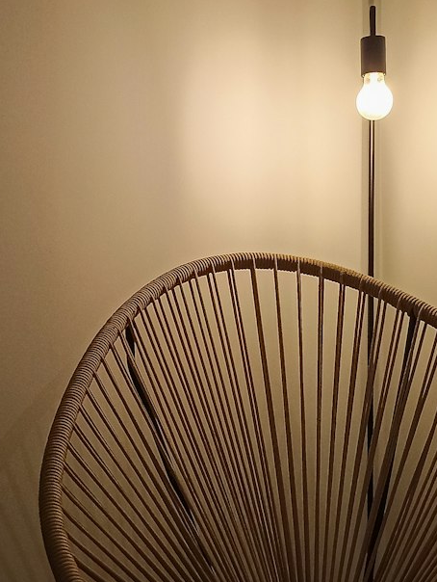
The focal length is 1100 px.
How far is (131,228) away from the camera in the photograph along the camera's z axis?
74.5 inches

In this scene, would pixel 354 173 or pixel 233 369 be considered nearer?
pixel 233 369

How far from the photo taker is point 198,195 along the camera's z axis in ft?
6.44

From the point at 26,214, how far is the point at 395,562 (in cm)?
80

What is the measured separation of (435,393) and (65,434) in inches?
35.2

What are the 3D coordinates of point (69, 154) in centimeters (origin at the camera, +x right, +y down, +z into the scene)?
(-24, -22, 184)

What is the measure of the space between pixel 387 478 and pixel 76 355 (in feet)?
1.83

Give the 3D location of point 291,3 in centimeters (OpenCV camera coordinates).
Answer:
(13, -52, 209)

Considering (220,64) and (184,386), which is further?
(220,64)

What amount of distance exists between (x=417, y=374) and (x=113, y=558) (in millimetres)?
874

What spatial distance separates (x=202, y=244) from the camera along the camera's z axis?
1.96 metres

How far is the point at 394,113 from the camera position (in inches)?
85.1

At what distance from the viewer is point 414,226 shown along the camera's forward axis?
2.10 metres

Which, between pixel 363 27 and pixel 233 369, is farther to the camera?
pixel 363 27

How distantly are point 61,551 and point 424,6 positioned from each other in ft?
4.39

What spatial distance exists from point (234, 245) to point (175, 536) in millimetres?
589

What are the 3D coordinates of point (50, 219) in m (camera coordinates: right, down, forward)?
(-0.27, -0.12, 1.82)

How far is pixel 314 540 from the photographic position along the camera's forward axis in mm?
1710

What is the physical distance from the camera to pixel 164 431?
1540 millimetres

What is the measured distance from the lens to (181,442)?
5.14ft

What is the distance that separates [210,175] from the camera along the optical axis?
1.98m
